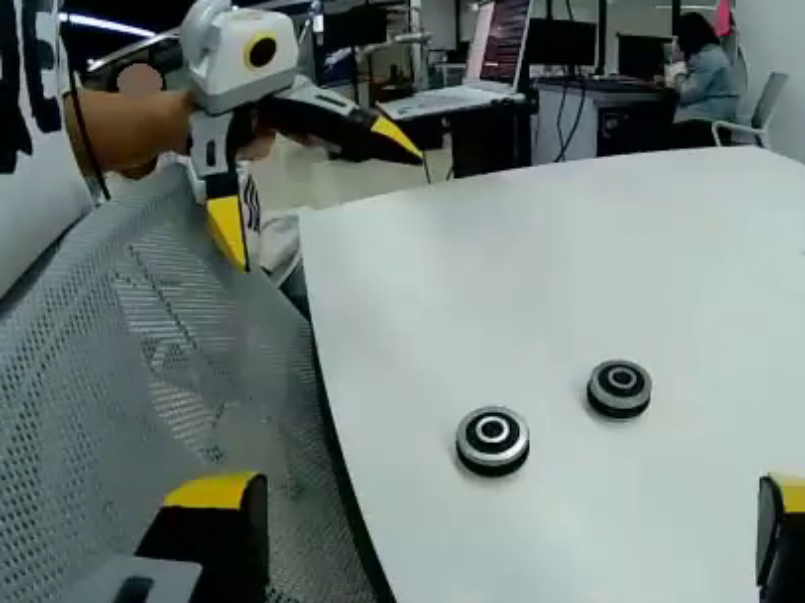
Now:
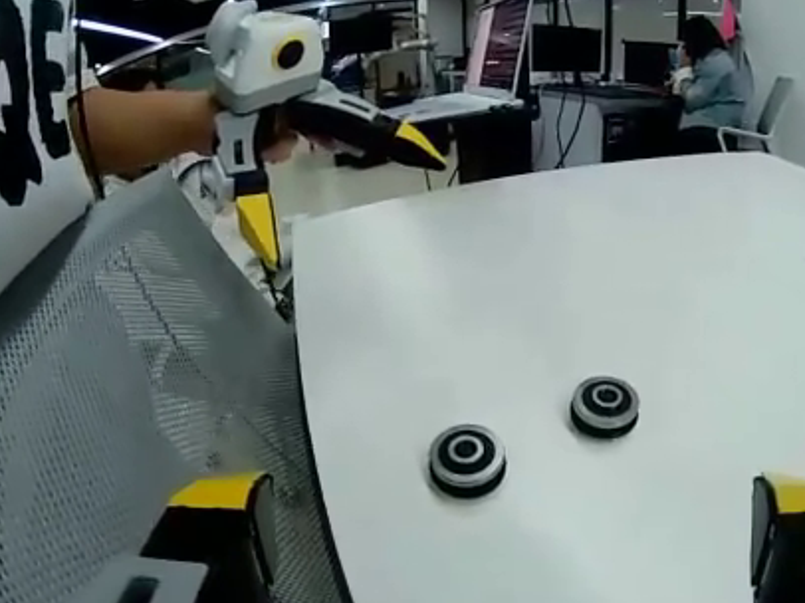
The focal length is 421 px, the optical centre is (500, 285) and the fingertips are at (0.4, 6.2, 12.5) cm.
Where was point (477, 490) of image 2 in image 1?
[503, 469]
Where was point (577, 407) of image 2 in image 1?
[594, 388]
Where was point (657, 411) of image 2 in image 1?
[667, 395]
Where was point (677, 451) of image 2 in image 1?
[687, 434]
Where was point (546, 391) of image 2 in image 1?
[559, 374]
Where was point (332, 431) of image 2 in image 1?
[354, 417]
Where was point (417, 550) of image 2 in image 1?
[448, 528]
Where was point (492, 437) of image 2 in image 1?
[516, 418]
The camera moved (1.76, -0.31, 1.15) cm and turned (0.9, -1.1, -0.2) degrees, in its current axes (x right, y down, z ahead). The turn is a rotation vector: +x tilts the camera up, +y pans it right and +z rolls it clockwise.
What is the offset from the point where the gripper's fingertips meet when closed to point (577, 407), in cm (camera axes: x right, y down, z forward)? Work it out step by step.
Same point in image 1: (594, 388)
Lens distortion: small
Without the rotation = (594, 388) rotated by (-0.9, 1.1, 0.2) degrees = (603, 396)
Parallax in x = 603 − 577 = 26 px
Pixels from centre = 603 − 500 = 103 px
Depth = (focal length × move right − pixels from centre × move ahead) ÷ parallax = (421 × 1.76 − 103 × 1.15) ÷ 26 = (740.96 − 118.45) ÷ 26 = 622.51 ÷ 26 = 23.9 cm
Right of the camera ≈ 4.6 cm
Down from the camera ≈ 7.2 cm
From the fingertips = (right, down, depth) − fingertips = (4.6, 7.2, 23.9) − (0.4, 6.2, 12.5) = (4.2, 1.0, 11.4) cm
Between the fingers? no
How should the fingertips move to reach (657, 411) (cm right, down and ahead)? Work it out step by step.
Same point in image 1: (667, 395)
Lens distortion: too large to triangulate
Depth ≈ 25.8 cm
Right of the camera ≈ 10.5 cm
Down from the camera ≈ 8.4 cm
From the fingertips = (right, down, depth) − fingertips = (10.5, 8.4, 25.8) − (0.4, 6.2, 12.5) = (10.1, 2.2, 13.3) cm
Between the fingers? no
